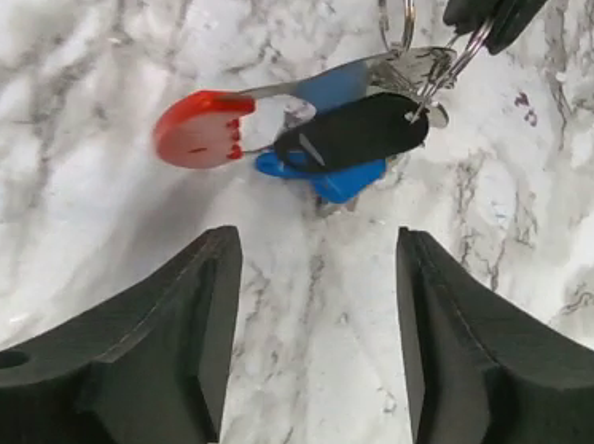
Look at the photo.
If the red tag at pixel x=198, y=136 were mistakenly moved to exactly where the black tag at pixel x=370, y=128 is, would it shift to the left or right?
right

To move the red tag at pixel x=198, y=136 to the centre of the picture, should it be slid right or left?
right

